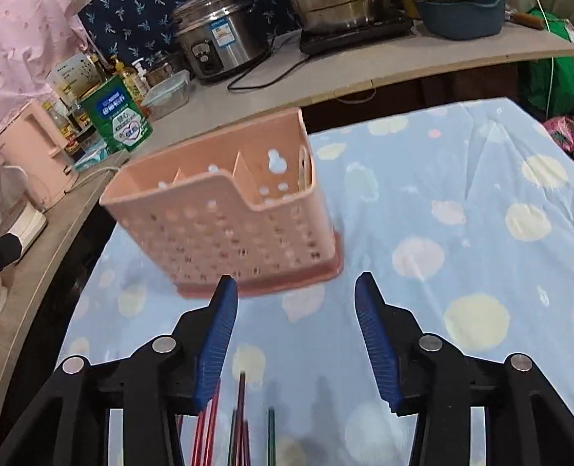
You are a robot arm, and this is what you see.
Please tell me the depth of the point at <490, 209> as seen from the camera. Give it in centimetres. 26.8 cm
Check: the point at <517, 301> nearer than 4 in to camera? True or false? false
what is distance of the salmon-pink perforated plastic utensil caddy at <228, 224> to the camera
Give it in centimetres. 24.2 cm
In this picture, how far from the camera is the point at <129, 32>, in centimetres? 94.0 cm
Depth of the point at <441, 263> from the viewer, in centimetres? 25.4 cm
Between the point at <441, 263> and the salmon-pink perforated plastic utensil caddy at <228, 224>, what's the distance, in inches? 7.2 in
